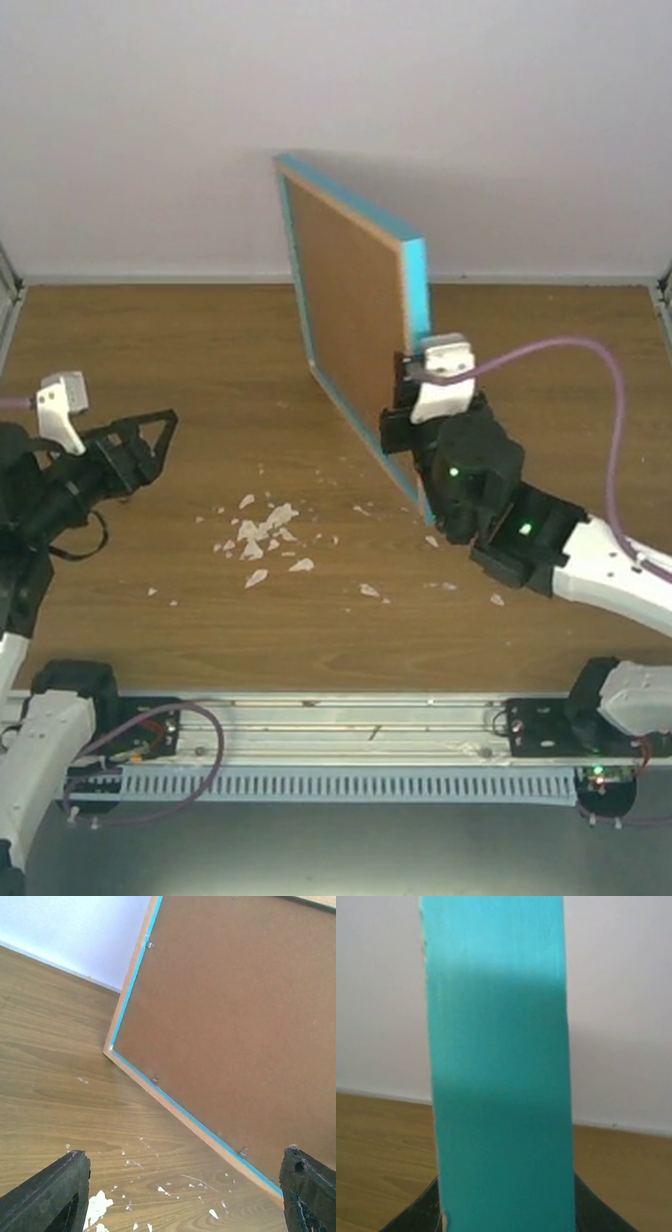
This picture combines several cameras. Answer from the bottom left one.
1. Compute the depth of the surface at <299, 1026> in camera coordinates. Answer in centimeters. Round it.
The surface at <299, 1026> sits about 31 centimeters away.
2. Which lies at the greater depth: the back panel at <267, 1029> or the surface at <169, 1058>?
The surface at <169, 1058> is the farther one.
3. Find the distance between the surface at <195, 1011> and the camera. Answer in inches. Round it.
It's roughly 15 inches from the lens.
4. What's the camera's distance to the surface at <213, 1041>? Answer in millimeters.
About 380 millimeters from the camera.
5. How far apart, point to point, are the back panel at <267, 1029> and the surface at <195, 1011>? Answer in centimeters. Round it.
Around 11 centimeters, point to point.
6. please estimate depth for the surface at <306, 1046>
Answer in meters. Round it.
About 0.30 meters.
